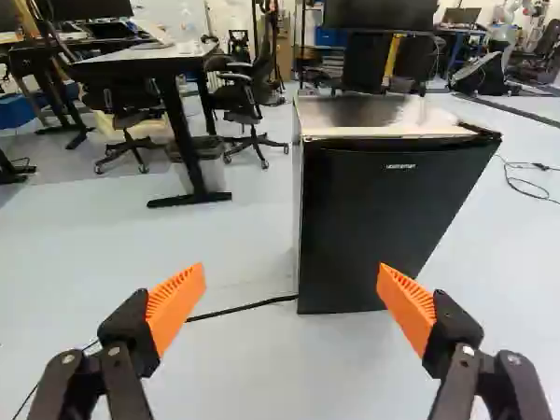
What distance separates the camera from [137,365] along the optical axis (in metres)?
0.105

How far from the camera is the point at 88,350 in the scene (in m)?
0.784

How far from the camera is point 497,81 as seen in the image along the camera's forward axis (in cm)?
395.5

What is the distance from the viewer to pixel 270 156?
1.987 metres

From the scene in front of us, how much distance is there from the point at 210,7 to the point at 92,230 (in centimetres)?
396.2

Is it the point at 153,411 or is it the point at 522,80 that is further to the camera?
the point at 522,80

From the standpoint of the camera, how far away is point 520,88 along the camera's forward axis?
418.0cm

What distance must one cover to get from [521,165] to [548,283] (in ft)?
5.224

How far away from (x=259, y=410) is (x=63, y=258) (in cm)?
117.0

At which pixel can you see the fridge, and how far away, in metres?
[372,116], 0.604 metres

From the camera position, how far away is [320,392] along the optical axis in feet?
2.257

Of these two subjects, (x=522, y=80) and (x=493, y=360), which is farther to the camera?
(x=522, y=80)

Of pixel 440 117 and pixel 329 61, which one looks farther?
pixel 329 61

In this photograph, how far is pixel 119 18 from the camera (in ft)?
5.215

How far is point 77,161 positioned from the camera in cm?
197.9

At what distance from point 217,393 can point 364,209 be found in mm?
736

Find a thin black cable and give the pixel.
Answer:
[243, 308]

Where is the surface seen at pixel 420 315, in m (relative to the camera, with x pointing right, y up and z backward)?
(0.079, -0.060, -0.117)

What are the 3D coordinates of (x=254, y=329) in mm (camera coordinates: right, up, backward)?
(-99, -470, -855)
